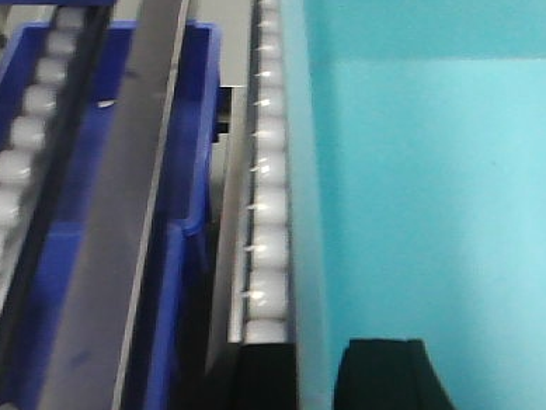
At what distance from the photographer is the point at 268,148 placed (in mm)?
494

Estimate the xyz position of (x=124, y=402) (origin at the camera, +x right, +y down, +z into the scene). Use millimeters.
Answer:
(-72, 96, 345)

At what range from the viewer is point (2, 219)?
46.6 centimetres

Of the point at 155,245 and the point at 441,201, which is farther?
the point at 155,245

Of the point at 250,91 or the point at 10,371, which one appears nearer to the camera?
the point at 10,371

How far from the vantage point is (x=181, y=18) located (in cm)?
57.9

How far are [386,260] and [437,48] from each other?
0.075m

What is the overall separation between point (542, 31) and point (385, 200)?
0.260 feet

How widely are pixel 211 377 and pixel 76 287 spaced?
0.998ft

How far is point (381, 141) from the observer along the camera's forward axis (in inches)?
8.68

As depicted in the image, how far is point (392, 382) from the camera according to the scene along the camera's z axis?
0.322ft

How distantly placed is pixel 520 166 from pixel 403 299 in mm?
55

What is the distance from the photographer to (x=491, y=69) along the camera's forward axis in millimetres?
227

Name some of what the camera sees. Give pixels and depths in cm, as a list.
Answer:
- pale turquoise plastic bin (539, 233): 20.2 cm
- white roller track (264, 190): 46.4 cm

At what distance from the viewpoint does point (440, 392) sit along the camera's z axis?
9.6 centimetres

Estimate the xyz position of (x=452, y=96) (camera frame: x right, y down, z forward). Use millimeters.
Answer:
(59, -36, 223)

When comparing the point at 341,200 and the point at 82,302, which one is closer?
the point at 341,200

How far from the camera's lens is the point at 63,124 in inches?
21.13
